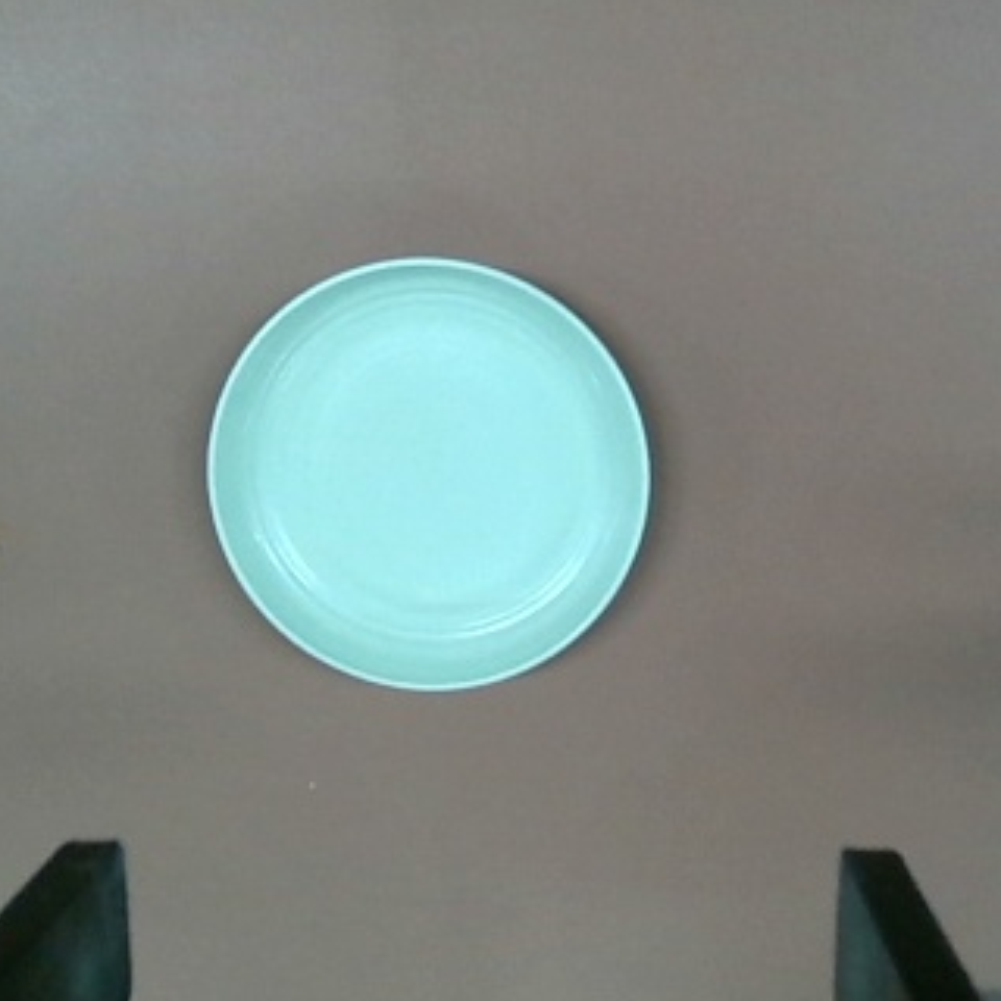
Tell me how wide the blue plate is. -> Around 19.9 cm across.
